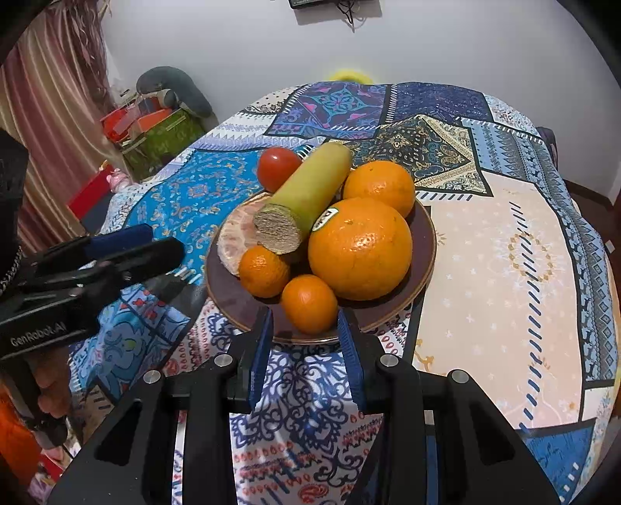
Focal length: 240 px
<question>depth from camera for the brown plate near (424, 249)
(in meters) No need to be exact.</question>
<answer>0.16</answer>
<question>Compute the depth of the mandarin near (263, 269) in camera coordinates. (in meters) No need to be exact.</question>
<answer>0.16</answer>
<question>So how far is the brown plate near (424, 249) from the mandarin near (263, 269)? (in meters) No need to be exact.</question>
<answer>0.12</answer>
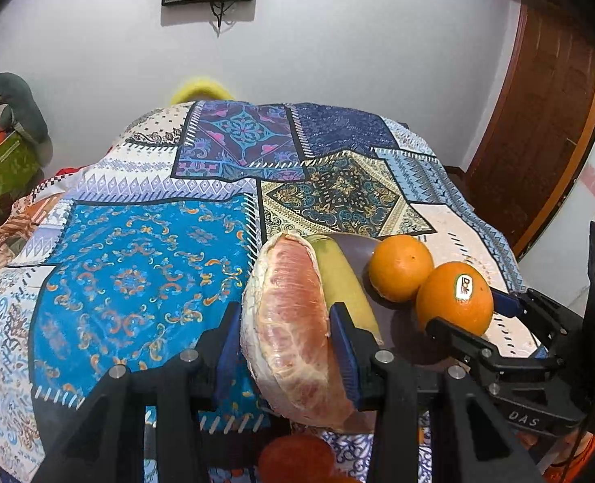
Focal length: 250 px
<question>depth from camera for the spot at pixel (361, 126)
(in meters) No need to be exact.</question>
<answer>0.46</answer>
<question>Compute the depth of the peeled pink pomelo wedge near (294, 333) in camera coordinates. (in meters) No need to be exact.</question>
<answer>0.10</answer>
<question>So how far is the dark plate near (395, 337) from the spot at pixel (215, 47)? (in meters) No need to be exact.</question>
<answer>1.22</answer>
